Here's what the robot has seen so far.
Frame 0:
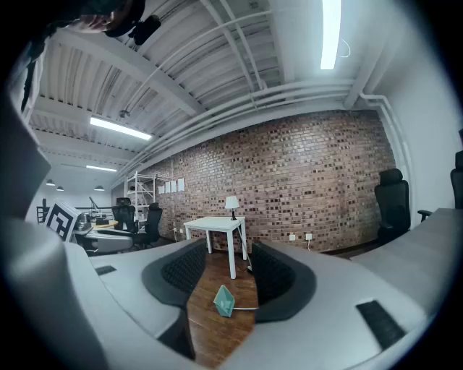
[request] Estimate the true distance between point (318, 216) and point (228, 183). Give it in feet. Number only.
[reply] 5.0
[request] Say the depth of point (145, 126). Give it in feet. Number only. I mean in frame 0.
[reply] 6.8
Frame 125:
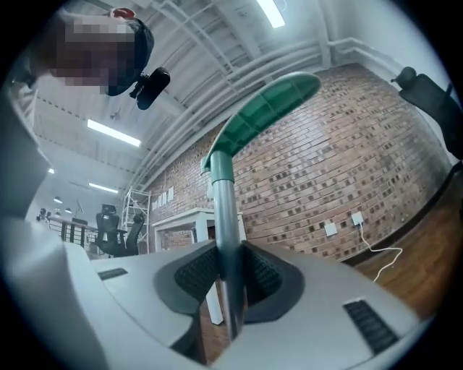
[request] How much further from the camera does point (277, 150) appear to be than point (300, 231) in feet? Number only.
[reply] 1.0
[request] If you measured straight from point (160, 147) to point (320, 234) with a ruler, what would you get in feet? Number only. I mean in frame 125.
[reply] 10.9
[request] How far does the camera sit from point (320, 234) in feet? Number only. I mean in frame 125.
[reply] 2.2
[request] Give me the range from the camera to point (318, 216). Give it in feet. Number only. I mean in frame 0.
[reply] 4.2
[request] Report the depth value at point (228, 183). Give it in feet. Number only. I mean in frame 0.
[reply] 6.3
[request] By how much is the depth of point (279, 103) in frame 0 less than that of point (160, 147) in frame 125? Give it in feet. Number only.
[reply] 3.3
